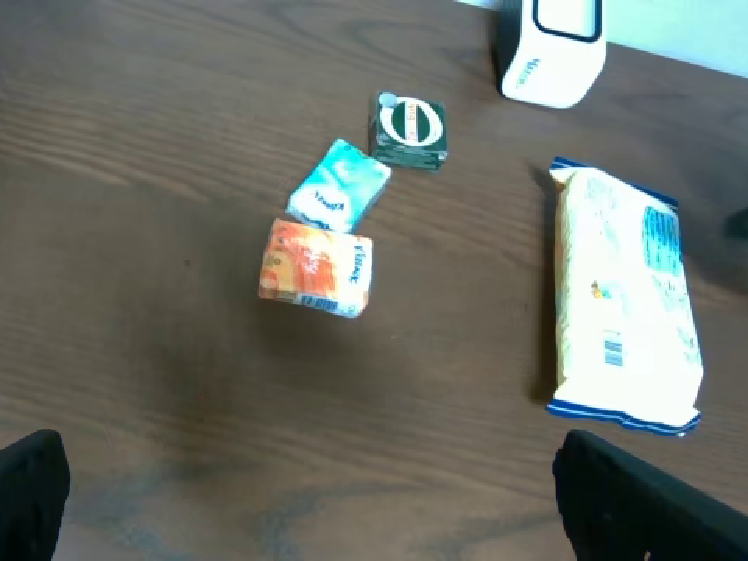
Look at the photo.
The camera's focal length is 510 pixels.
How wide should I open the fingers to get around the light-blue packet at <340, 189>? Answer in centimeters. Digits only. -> 4.9
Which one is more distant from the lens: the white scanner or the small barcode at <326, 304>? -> white scanner
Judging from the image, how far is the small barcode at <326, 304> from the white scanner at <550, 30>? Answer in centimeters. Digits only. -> 34.9
